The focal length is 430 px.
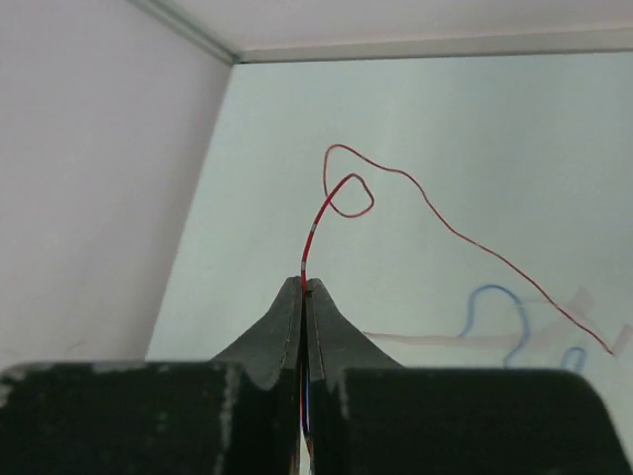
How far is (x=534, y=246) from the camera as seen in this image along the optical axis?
0.46 metres

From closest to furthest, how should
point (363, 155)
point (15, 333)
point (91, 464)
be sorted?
point (91, 464), point (363, 155), point (15, 333)

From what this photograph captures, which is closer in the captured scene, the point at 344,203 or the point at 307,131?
the point at 344,203

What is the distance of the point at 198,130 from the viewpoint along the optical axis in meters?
0.84

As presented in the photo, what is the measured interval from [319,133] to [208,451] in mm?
657

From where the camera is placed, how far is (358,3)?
0.56 m

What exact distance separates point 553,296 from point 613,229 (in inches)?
3.38

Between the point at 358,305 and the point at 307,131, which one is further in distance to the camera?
the point at 307,131

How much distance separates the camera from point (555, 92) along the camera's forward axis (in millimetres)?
475

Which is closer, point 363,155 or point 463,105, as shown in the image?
point 463,105

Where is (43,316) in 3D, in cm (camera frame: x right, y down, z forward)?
(-45.6, 13.1, 70.1)

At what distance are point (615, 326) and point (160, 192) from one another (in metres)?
0.73

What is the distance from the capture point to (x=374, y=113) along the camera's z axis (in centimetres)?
61.1

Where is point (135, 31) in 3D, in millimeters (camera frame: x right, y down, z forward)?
(-303, -345, 705)

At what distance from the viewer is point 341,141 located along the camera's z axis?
0.64 meters

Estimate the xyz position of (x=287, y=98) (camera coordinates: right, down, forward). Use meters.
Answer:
(-0.049, -0.233, 0.719)

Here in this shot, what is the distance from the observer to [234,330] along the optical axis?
68.9 cm

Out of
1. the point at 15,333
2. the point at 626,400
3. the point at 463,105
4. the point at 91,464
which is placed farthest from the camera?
the point at 15,333

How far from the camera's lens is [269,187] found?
0.70m

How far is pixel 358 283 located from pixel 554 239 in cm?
23.6

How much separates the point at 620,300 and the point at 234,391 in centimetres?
47.7

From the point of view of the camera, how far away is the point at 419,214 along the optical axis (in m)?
0.54

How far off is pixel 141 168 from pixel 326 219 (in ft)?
1.24
